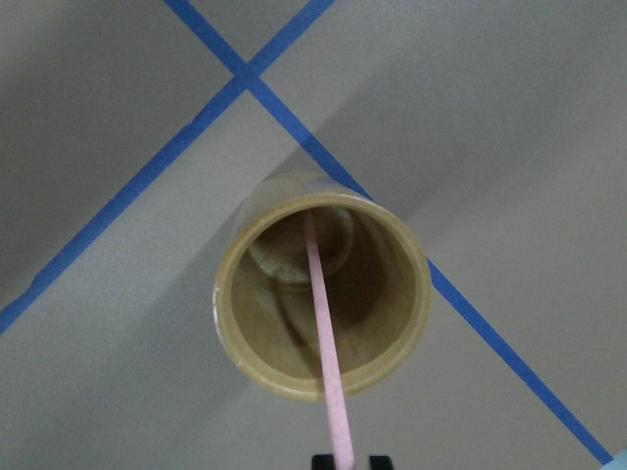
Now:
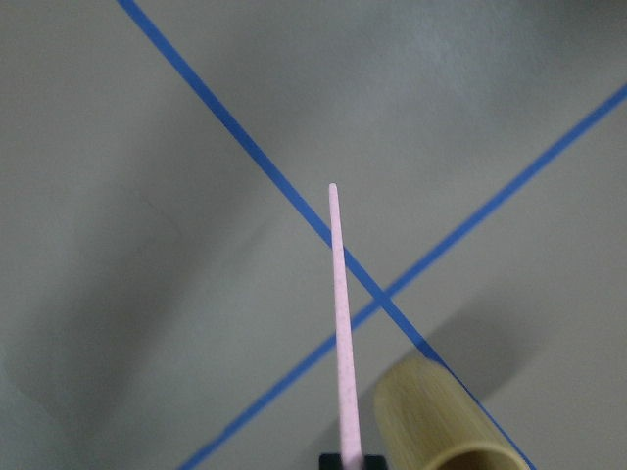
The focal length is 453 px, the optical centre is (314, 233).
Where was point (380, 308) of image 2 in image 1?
[243, 90]
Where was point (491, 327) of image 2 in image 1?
[411, 117]
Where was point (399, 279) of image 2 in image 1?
[267, 42]
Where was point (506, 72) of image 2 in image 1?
out of view
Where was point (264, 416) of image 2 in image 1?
[88, 261]
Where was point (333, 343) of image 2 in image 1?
[178, 146]
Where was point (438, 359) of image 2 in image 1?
[337, 168]
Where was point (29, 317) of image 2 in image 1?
out of view
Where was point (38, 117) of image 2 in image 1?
out of view
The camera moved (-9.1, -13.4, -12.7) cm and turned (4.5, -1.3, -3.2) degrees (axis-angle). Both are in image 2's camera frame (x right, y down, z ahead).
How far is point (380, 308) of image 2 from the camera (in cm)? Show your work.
Same point in image 1: (243, 90)
Lens distortion: small
Corrected for the turn = (243, 90) rotated by (-4.5, 1.3, 3.2) degrees = (262, 125)
Shift in y = 125 - 308 = -183 px
Pixels from centre = 125 - 233 = -108 px
Depth = (focal length * move down - pixels from centre * move ahead) / shift = (453 * (-13.4) - (-108) * (-12.7)) / (-183) = (-6070.2 - 1371.6) / (-183) = -7441.8 / (-183) = 40.7 cm
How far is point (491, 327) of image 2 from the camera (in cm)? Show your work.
Same point in image 1: (411, 117)
Lens distortion: small
Corrected for the turn = (411, 117) rotated by (-4.5, 1.3, 3.2) degrees = (425, 159)
Shift in y = 159 - 327 = -168 px
Pixels from centre = 159 - 233 = -74 px
Depth = (focal length * move down - pixels from centre * move ahead) / shift = (453 * (-13.4) - (-74) * (-12.7)) / (-168) = (-6070.2 - 939.8) / (-168) = -7010 / (-168) = 41.7 cm
